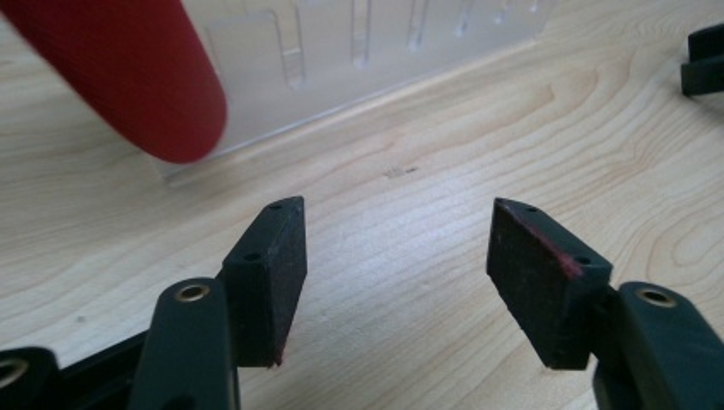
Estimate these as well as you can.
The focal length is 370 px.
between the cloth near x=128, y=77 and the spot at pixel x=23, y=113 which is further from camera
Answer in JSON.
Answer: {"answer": "spot at pixel x=23, y=113"}
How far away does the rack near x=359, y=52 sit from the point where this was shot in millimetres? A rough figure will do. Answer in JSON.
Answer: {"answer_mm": 190}
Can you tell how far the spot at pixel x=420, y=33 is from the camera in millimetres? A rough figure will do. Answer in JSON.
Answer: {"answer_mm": 210}
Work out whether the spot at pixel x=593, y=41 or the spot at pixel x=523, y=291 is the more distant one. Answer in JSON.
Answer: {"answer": "spot at pixel x=593, y=41"}
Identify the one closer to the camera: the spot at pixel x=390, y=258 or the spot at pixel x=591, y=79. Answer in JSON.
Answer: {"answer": "spot at pixel x=390, y=258"}
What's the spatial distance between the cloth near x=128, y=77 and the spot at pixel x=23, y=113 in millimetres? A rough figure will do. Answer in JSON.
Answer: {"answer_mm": 135}
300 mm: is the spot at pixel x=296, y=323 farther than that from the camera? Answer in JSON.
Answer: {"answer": false}
